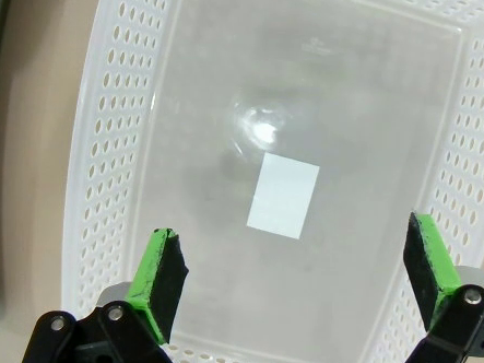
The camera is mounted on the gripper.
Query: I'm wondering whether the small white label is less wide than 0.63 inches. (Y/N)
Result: N
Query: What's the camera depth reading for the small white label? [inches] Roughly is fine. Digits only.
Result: 10
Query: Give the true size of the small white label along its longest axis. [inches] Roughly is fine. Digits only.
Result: 2
